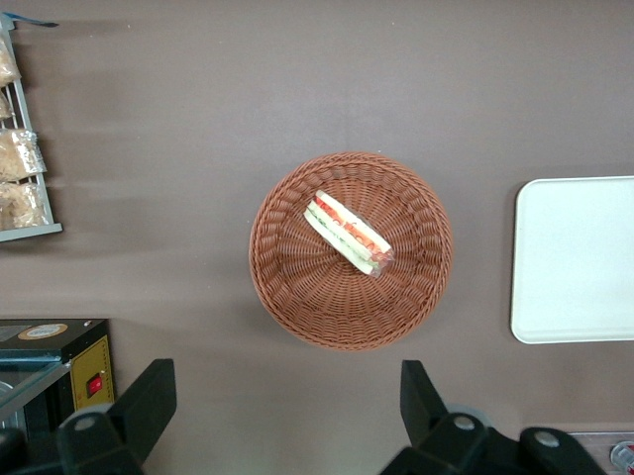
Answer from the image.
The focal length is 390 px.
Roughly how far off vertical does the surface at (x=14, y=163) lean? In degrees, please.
80

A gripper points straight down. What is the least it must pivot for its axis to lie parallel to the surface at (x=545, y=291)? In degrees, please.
90

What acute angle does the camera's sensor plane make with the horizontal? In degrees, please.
8

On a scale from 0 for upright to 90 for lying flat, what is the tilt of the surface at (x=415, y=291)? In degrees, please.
40

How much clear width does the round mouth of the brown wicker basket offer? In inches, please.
10.8

